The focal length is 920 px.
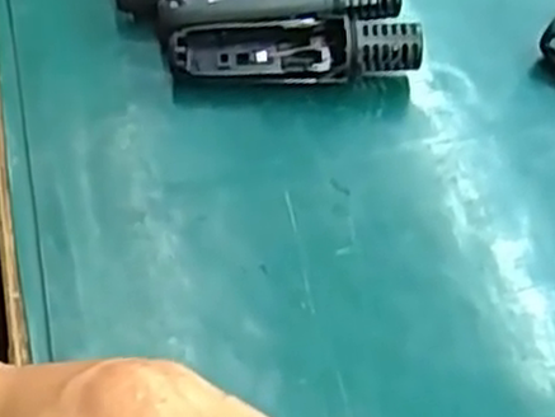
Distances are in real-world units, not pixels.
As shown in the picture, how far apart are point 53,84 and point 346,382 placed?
0.701 feet

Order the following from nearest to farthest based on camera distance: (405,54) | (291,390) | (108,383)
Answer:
(108,383), (291,390), (405,54)

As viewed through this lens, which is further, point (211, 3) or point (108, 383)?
point (211, 3)

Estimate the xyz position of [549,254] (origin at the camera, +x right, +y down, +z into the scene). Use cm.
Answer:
(12.0, 2.1, 41.7)

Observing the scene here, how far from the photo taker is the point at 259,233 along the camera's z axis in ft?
1.34

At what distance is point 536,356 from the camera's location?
0.39 m

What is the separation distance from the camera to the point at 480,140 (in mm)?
453

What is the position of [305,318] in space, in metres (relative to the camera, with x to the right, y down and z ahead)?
(0.012, 0.046, 0.388)

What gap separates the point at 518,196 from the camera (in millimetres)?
436

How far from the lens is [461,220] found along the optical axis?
427mm

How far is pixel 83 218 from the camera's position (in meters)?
0.41

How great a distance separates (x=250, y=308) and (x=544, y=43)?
21.3 cm

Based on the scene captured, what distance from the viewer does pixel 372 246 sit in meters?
0.41

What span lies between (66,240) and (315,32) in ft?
0.54

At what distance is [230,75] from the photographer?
460mm

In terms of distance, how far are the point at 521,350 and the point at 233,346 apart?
119mm

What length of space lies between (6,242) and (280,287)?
123mm

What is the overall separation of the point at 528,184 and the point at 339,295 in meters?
0.11

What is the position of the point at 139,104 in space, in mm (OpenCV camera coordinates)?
(-69, -52, 456)

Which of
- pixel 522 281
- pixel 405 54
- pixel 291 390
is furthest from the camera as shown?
pixel 405 54

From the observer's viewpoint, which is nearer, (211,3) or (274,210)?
(274,210)

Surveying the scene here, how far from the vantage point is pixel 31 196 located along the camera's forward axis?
1.374ft
